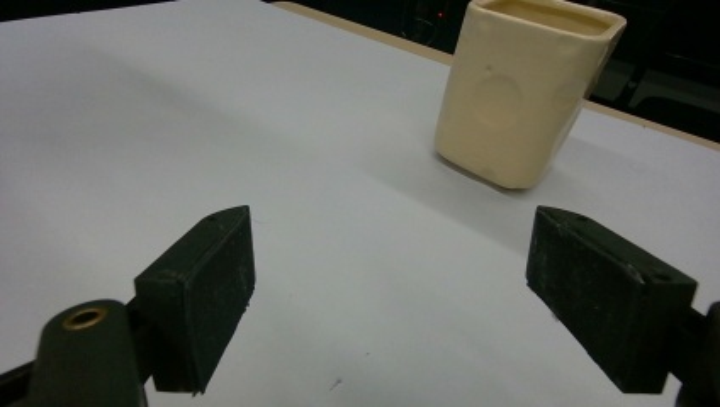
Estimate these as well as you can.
lens-to-cup at column 518, row 94 distance - 218 millimeters
lens-to-point at column 625, row 356 distance - 68 millimeters
lens-to-point at column 528, row 275 distance - 100 millimeters
lens-to-point at column 617, row 229 distance - 247 millimeters
